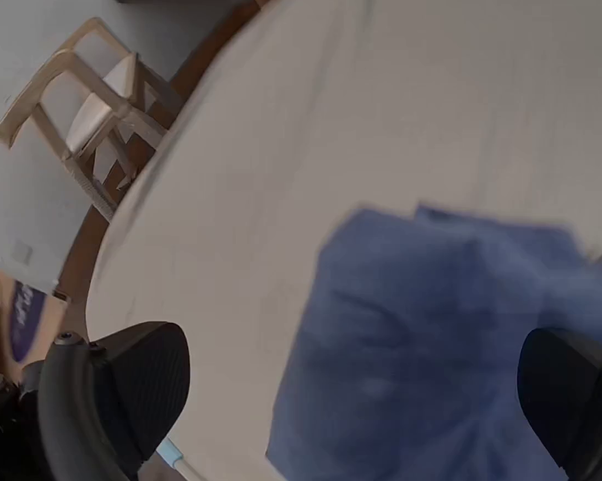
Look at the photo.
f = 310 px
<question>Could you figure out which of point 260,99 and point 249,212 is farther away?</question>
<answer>point 260,99</answer>
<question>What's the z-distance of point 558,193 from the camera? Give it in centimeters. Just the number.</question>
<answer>14.4</answer>
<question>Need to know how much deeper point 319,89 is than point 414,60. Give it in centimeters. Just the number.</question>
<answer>4.3</answer>
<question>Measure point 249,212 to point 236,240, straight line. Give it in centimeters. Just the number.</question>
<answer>2.5</answer>
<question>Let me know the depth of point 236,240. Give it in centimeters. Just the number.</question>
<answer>25.5</answer>
